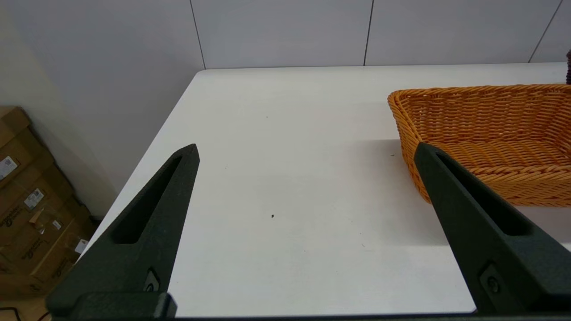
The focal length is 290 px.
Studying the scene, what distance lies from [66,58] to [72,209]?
61.0 cm

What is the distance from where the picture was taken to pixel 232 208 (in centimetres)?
37.4

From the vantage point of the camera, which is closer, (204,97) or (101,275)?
(101,275)

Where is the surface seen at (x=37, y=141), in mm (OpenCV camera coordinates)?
(-763, -70, 862)

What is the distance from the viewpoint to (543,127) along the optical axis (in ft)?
1.425

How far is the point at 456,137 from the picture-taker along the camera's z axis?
1.467 feet

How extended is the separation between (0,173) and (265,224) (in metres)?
0.853

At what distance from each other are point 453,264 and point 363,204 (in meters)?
0.119

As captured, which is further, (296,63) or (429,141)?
(296,63)

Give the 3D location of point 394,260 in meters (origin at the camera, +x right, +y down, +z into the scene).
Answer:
(0.116, 0.107, 0.317)

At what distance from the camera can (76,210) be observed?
1.054 meters

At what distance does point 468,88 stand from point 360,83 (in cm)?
25.2

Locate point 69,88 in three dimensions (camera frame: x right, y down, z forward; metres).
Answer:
(-0.566, -0.195, 0.732)

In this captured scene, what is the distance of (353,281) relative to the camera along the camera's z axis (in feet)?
0.983

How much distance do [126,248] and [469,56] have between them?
33.20 inches

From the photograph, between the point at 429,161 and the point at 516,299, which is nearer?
the point at 516,299

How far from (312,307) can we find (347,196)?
0.156 meters

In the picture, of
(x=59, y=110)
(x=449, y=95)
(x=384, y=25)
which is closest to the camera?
(x=449, y=95)

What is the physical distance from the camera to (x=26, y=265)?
86.9cm

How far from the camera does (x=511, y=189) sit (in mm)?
310

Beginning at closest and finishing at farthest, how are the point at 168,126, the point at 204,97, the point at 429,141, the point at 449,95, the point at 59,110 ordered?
the point at 449,95 → the point at 429,141 → the point at 168,126 → the point at 204,97 → the point at 59,110

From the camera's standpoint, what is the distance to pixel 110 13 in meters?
0.608

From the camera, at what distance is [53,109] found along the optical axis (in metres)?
0.775
